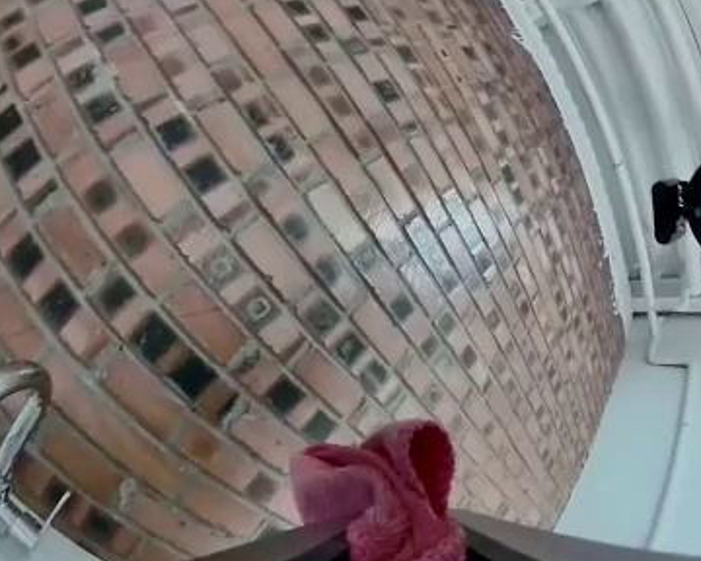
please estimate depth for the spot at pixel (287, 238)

45.9cm

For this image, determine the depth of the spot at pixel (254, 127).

46.1cm

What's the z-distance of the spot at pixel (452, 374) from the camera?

55.9cm

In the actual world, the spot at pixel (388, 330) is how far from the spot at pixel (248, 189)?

31.0cm

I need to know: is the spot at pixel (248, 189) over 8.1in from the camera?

Yes

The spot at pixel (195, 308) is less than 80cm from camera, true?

Yes

